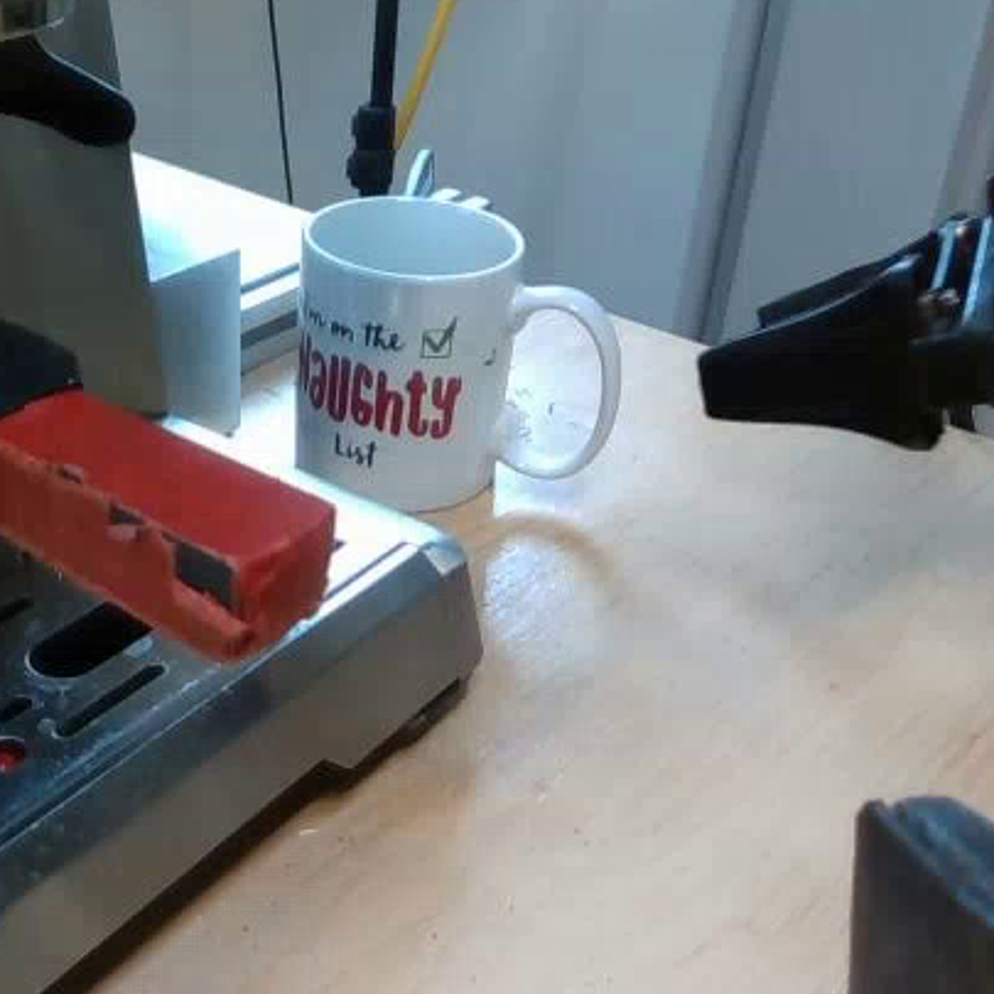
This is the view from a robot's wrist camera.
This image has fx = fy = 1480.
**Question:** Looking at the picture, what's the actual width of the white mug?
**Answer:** Roughly 4.6 inches.

